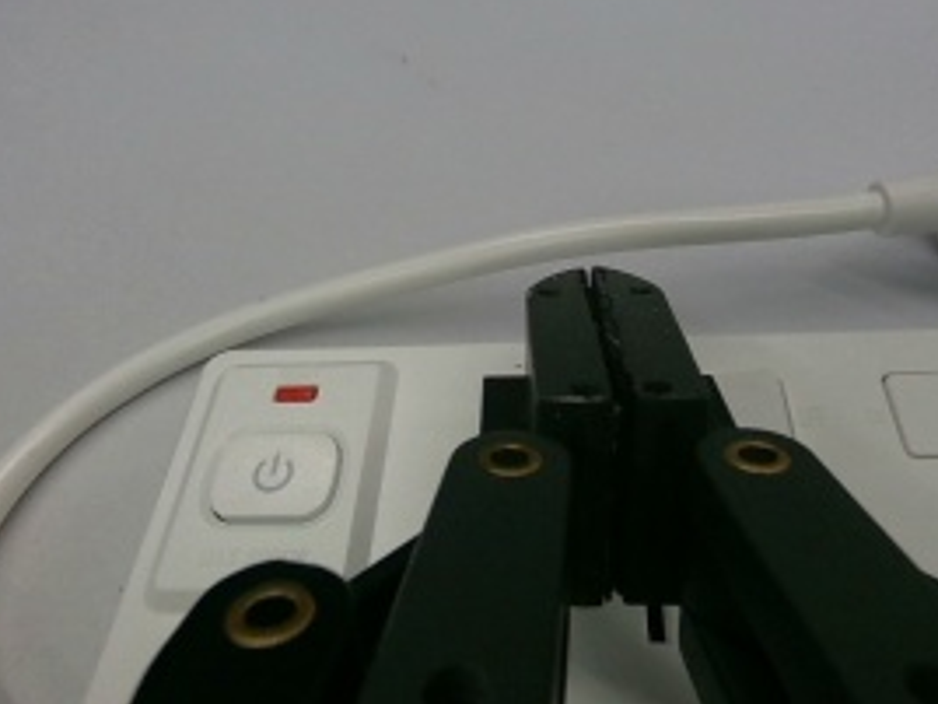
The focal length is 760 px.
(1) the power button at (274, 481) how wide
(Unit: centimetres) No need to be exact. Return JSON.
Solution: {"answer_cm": 2}
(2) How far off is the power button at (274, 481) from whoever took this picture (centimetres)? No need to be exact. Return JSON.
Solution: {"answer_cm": 11}
